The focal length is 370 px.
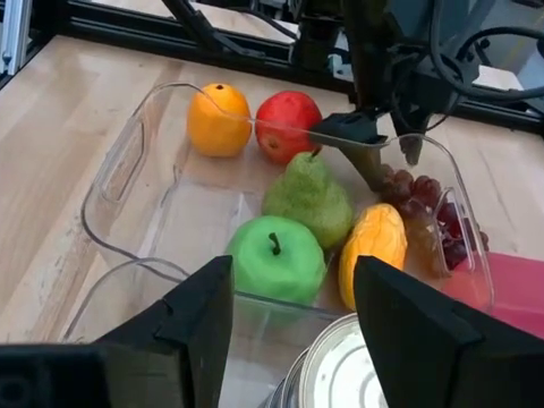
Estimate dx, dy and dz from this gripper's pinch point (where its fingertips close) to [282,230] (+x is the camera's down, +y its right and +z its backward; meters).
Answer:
(0.000, 0.001, -0.155)

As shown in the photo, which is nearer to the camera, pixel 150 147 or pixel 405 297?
pixel 405 297

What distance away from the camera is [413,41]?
279 millimetres

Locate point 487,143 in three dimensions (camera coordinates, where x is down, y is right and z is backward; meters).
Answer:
(-0.084, 0.298, -0.517)

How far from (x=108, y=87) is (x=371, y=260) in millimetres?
438

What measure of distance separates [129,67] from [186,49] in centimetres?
8.0

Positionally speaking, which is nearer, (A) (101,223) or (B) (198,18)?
(A) (101,223)

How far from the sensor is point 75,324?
267mm

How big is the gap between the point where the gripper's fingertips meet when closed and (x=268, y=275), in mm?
133

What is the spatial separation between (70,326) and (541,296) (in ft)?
1.29

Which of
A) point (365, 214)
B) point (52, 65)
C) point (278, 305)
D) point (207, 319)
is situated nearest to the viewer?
point (207, 319)

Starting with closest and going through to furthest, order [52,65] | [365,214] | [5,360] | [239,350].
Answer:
1. [5,360]
2. [239,350]
3. [365,214]
4. [52,65]

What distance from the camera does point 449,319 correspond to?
0.223 ft

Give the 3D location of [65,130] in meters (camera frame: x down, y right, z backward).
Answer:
(-0.078, -0.222, -0.384)

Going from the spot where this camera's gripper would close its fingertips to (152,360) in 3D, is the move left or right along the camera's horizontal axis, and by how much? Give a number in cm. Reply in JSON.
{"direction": "left", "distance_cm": 2.2}

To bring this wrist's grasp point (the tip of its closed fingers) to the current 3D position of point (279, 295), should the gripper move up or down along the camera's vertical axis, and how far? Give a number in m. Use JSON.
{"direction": "down", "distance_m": 0.040}

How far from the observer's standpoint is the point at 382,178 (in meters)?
0.36

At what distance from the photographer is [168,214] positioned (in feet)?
1.13

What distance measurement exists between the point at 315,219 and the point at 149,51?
0.36 meters

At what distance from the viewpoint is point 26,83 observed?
420mm

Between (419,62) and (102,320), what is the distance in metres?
0.32

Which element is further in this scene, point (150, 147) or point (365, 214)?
point (150, 147)

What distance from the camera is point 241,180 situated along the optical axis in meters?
0.39

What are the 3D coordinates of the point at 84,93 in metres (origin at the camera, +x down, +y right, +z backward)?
(-0.131, -0.223, -0.427)

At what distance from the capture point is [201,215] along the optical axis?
0.35 m

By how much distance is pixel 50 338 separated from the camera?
0.26m

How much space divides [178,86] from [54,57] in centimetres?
16.3
